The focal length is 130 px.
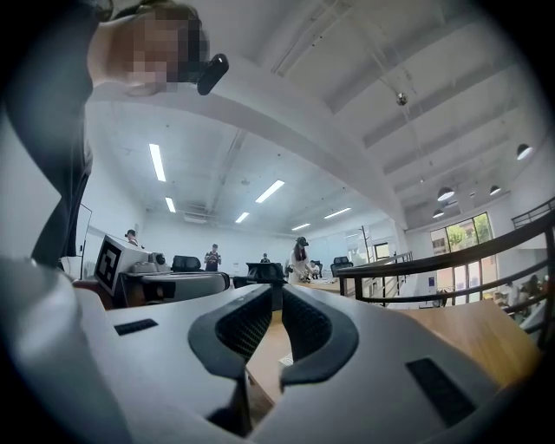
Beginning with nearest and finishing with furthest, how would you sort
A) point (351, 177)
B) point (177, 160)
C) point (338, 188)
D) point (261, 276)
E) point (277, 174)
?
1. point (261, 276)
2. point (351, 177)
3. point (177, 160)
4. point (277, 174)
5. point (338, 188)

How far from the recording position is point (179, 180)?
11.574 feet

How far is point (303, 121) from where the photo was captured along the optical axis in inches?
47.67

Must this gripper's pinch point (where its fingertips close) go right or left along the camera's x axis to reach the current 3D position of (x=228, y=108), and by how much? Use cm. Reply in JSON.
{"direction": "left", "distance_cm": 36.9}

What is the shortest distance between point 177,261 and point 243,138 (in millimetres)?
2505

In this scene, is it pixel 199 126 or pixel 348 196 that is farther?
pixel 348 196

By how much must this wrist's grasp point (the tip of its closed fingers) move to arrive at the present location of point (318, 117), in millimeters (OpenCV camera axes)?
(614, -1531, 1443)

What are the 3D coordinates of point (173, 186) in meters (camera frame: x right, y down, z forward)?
(-3.532, -1.172, 3.720)

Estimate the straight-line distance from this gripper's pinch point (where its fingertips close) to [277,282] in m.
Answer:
0.897

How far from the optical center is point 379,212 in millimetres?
4966

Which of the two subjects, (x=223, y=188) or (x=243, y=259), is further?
(x=243, y=259)

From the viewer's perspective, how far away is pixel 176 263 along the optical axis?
1.313 meters

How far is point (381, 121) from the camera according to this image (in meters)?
2.065

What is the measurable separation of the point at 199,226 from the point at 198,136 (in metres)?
4.305

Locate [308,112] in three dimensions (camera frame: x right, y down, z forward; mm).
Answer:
(415, -1409, 1398)

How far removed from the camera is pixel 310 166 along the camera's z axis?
3659mm

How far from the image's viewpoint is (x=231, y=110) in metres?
0.829

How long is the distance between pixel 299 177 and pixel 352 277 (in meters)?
3.748

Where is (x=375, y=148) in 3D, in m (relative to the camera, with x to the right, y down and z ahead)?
(2.706, -1.950, 2.795)

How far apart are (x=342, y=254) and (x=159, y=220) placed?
8300 millimetres

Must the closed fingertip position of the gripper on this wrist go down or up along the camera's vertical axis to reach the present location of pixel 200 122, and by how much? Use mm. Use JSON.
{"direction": "up", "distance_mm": 1973}

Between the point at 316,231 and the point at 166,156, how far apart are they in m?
6.670

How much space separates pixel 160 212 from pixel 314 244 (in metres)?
7.442

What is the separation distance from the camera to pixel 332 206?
5981mm

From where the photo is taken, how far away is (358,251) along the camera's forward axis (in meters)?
5.052

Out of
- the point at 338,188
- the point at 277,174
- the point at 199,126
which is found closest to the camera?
the point at 199,126
